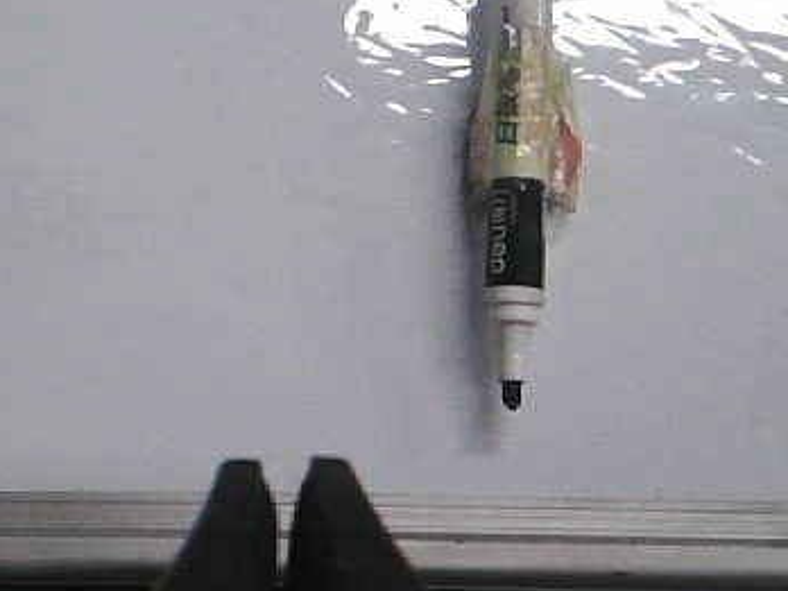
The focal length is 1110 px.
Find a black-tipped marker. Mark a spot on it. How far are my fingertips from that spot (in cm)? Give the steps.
Where the fingertips would meet: at (280, 539), depth: about 11.6 cm
Black-tipped marker: at (519, 155), depth: about 28.5 cm
Ahead = object depth - fingertip depth = 28.5 - 11.6 = 16.9 cm
Right of the fingertips: about 6.0 cm
Down from the fingertips: about -5.0 cm
Straight-line distance = sqrt(ahead^2 + right^2 + down^2) = sqrt(16.9^2 + 6.0^2 + (-5.0)^2) = 18.6 cm
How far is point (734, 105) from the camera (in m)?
0.32
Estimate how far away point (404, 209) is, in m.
0.31
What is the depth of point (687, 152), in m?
0.31
